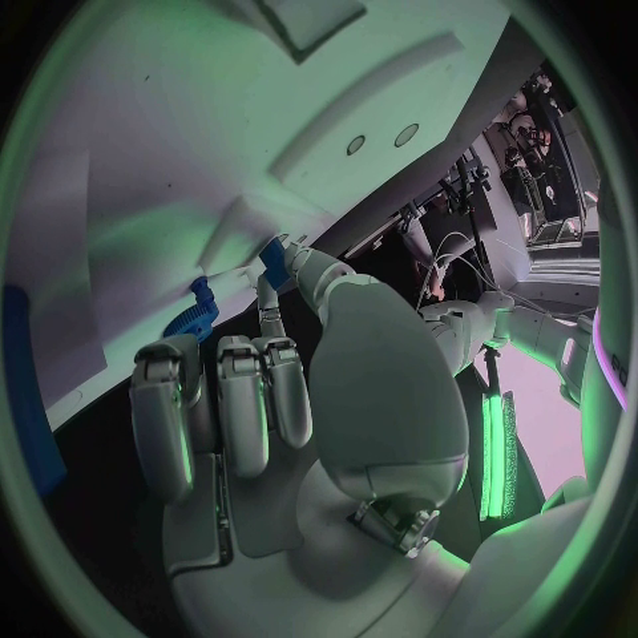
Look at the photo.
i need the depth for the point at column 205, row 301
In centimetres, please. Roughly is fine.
The depth is 12 cm.
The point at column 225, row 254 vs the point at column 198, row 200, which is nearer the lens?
Pretty sure it's the point at column 198, row 200.
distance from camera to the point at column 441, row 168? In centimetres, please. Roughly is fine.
29 cm, roughly.
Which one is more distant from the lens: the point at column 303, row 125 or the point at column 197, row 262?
The point at column 197, row 262 is further.
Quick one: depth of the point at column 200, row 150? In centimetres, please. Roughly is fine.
Around 4 cm.
